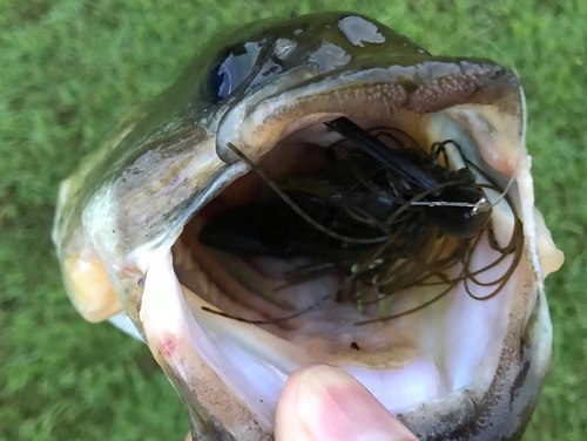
12 cm — is the fishing lure closer than that to the camera?
No.

Which is nearer to the camera, would you say: the spot at pixel (440, 276) or the spot at pixel (385, 63)?
the spot at pixel (385, 63)

What's the camera's distance to the spot at pixel (451, 244)?
About 21.3 cm.

How far off is the spot at pixel (110, 260) from whoever took this picture?
Around 20.3 cm.

Any idea how far the spot at pixel (440, 276) is from the fishing lure seen at (371, 219)?
approx 2.0 cm

Can you measure the spot at pixel (110, 260) to the spot at pixel (385, 63)?
Best guess: 7.4 cm.

